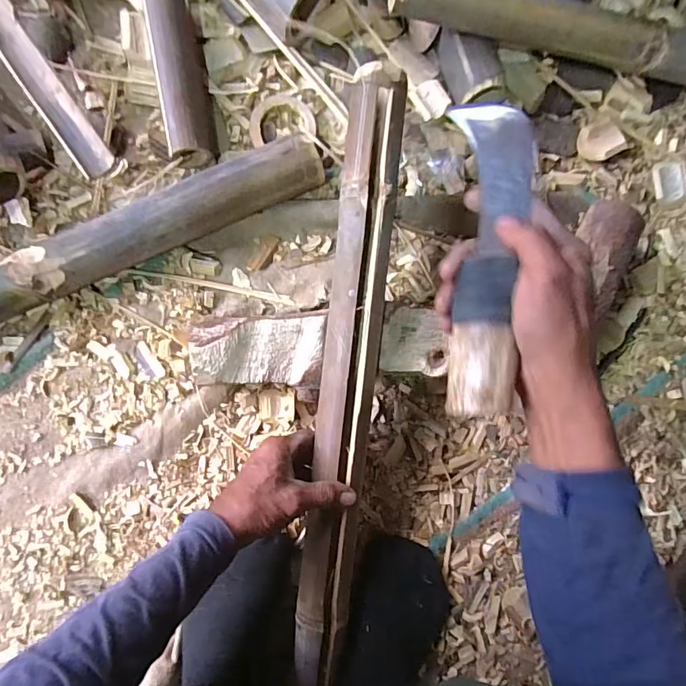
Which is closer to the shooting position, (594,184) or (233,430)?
(233,430)

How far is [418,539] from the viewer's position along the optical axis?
512 millimetres

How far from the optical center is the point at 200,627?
1.443ft

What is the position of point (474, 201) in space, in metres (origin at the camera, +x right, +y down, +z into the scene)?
(0.100, -0.102, 0.370)

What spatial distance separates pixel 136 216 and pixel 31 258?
10.9 cm

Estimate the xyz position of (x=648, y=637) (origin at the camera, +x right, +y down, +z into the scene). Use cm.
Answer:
(18.9, 18.3, 25.9)

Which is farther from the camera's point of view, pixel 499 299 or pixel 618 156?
pixel 618 156

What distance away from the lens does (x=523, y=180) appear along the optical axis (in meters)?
0.354

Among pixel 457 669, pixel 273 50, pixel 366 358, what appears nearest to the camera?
pixel 366 358

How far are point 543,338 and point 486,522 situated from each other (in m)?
0.312

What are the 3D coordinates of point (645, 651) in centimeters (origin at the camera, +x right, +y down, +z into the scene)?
(18.6, 19.1, 25.6)

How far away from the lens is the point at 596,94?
23.56 inches

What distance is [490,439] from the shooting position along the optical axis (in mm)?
539

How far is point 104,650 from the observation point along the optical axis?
10.91 inches

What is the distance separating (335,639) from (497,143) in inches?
18.71

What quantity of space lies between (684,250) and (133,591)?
2.297ft

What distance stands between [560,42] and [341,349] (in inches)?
15.82

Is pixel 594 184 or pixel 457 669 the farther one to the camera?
pixel 594 184

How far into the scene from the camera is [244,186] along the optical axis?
484 millimetres

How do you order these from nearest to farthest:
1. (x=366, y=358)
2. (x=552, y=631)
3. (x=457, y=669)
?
(x=552, y=631) < (x=366, y=358) < (x=457, y=669)

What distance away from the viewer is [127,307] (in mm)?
513

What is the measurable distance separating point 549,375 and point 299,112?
1.366 ft

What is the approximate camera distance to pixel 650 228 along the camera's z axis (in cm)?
60.2
